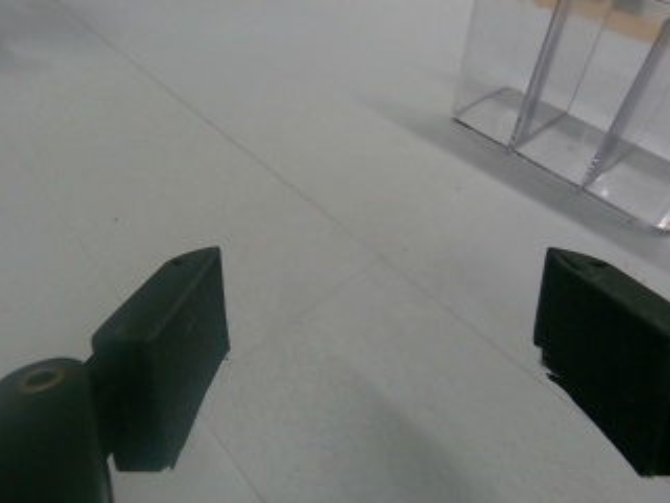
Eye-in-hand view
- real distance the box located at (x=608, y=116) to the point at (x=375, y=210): 4.7 inches
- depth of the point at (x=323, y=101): 10.9 inches
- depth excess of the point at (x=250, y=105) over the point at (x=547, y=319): 7.1 inches
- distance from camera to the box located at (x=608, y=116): 8.3 inches
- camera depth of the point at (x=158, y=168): 9.3 inches
